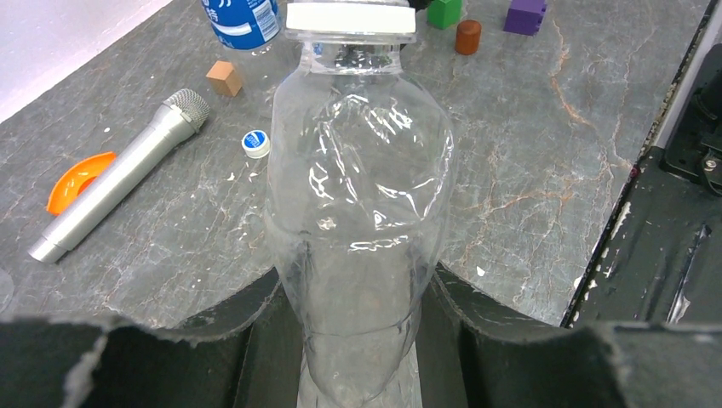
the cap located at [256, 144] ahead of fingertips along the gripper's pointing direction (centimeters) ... 23
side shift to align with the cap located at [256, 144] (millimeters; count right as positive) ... -119
